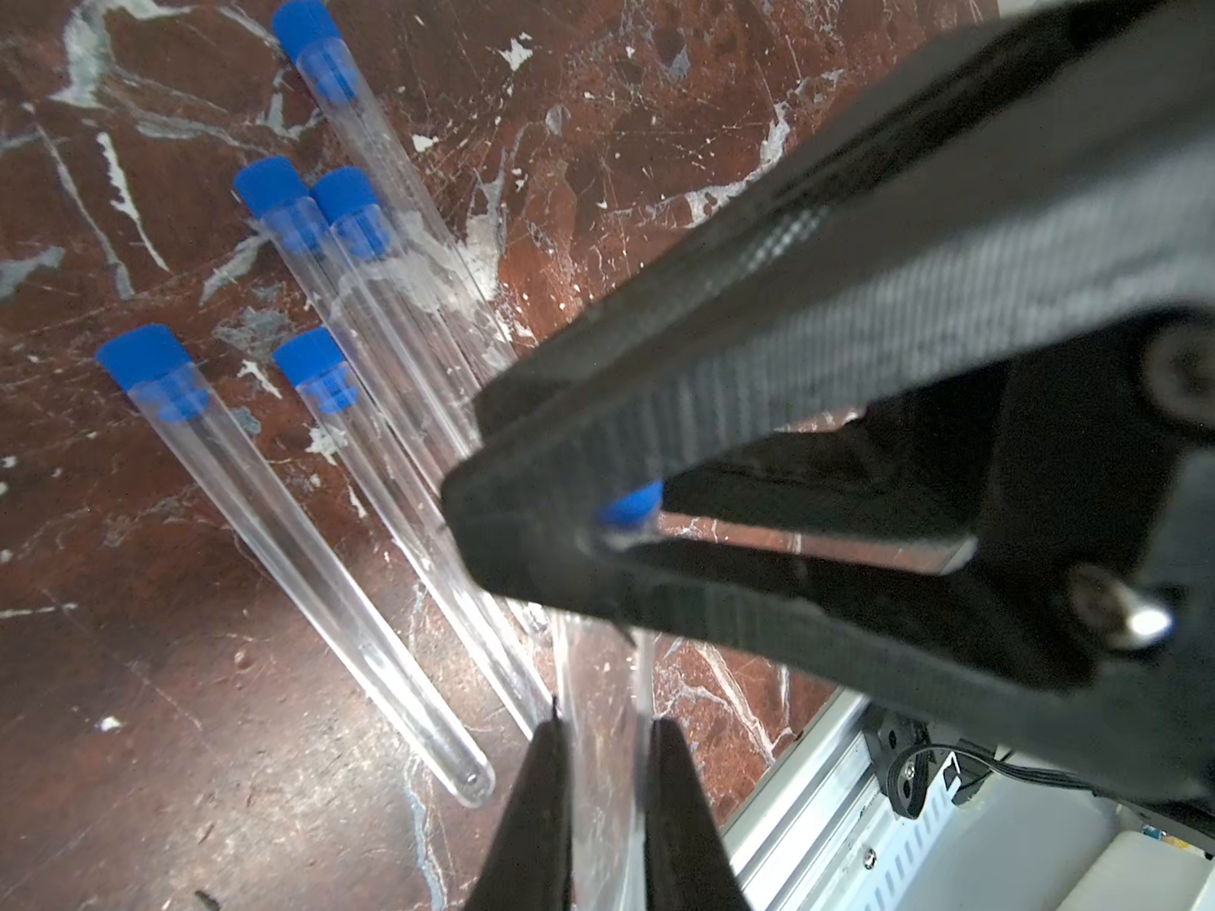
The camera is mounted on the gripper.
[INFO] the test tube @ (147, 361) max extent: 6.5 in.
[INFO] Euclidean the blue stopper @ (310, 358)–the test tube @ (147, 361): 1.3 in.
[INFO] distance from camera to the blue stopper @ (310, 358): 5.5 in.
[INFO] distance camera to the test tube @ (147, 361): 4.8 in.
